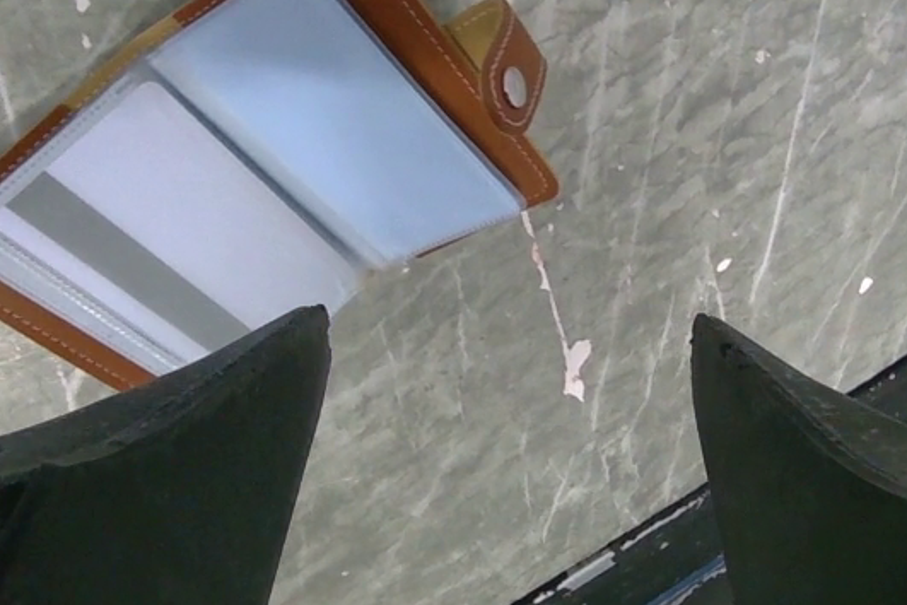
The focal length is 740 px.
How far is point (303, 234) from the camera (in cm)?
22.8
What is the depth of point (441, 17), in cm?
23.6
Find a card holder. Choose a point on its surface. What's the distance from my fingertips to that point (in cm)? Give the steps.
Where the fingertips would meet: pixel (507, 327), depth ≈ 14.9 cm
Card holder: pixel (286, 146), depth ≈ 21.1 cm
Ahead = object depth - fingertip depth = 21.1 - 14.9 = 6.2 cm
Right of the fingertips ≈ -6.6 cm
Down from the fingertips ≈ -4.4 cm
Distance = √(ahead² + right² + down²) = √(6.2² + (-6.6)² + (-4.4)²) = 10.1 cm
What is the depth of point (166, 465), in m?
0.084
